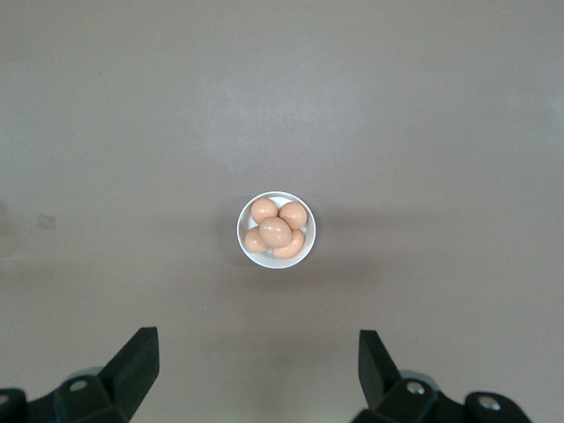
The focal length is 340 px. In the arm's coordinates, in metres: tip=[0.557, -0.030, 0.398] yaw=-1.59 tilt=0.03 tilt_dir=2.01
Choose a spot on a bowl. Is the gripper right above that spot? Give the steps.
Bowl: at (277, 263)
Where the gripper would land: (279, 225)
Offset right in the picture ≈ -0.006 m
Offset up in the picture ≈ -0.066 m
Picture right, in the arm's axes = (cos(yaw), sin(yaw)) = (cos(-1.59), sin(-1.59)) = (-0.019, -1.000)
Picture up, in the arm's axes = (-sin(yaw), cos(yaw)) = (1.000, -0.019)
Move = offset right × picture right + offset up × picture up = -0.006 × (-0.019, -1.000) + (-0.066) × (1.000, -0.019) = (-0.066, 0.007) m
Target = tip + move = (0.557, -0.030) + (-0.066, 0.007) = (0.491, -0.023) m
Distance to move = √((-0.066)² + 0.007²) = 0.066 m
Lined up (within 0.02 m)? 0.066 ≥ 0.02, so no
